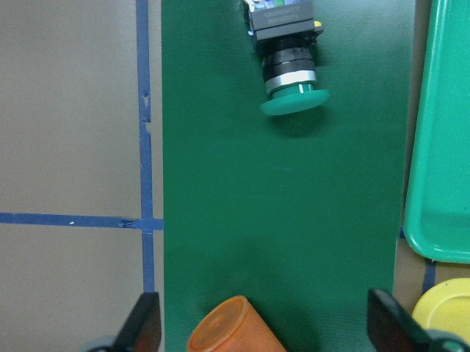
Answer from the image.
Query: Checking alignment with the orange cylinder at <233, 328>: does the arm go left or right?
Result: left
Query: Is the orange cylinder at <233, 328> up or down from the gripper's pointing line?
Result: down
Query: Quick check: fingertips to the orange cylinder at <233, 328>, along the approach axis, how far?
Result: roughly 29mm
